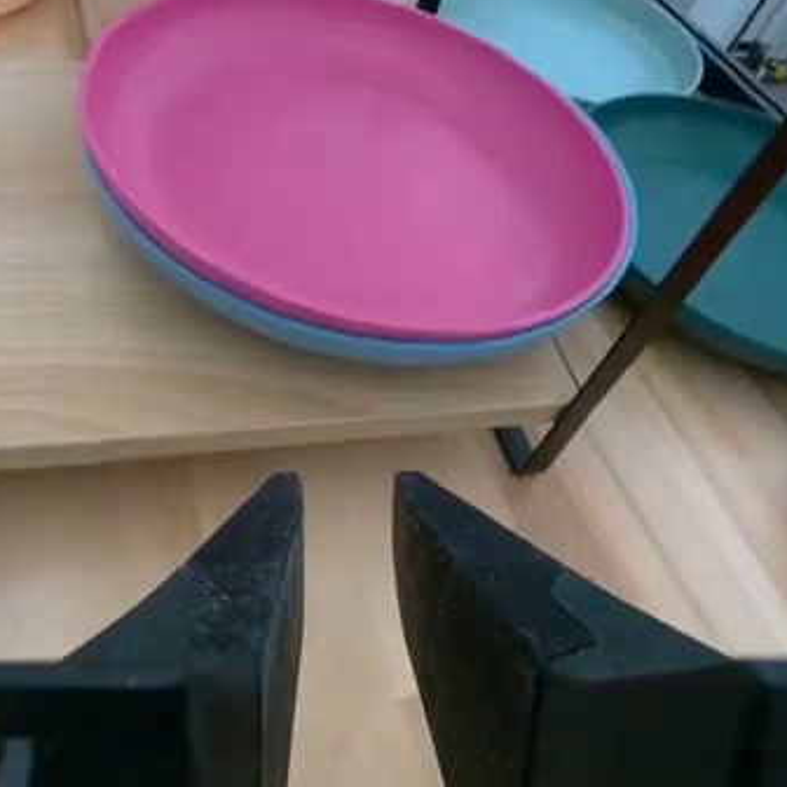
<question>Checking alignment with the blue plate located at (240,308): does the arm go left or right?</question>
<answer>The answer is left.</answer>
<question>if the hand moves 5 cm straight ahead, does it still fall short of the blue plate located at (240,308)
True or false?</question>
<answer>true</answer>
